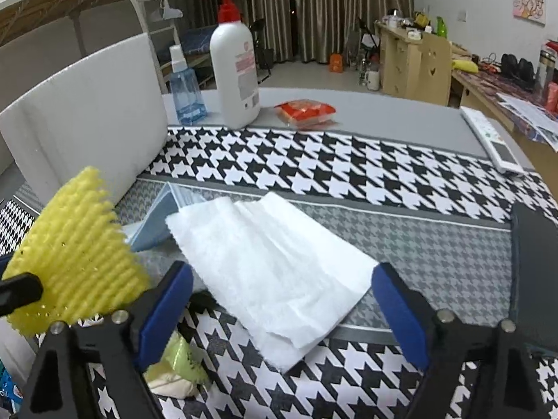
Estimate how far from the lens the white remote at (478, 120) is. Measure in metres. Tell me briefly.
Looking through the camera, the white remote at (478, 120) is about 0.294 m away.

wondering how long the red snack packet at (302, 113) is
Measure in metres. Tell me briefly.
End to end, the red snack packet at (302, 113) spans about 0.076 m.

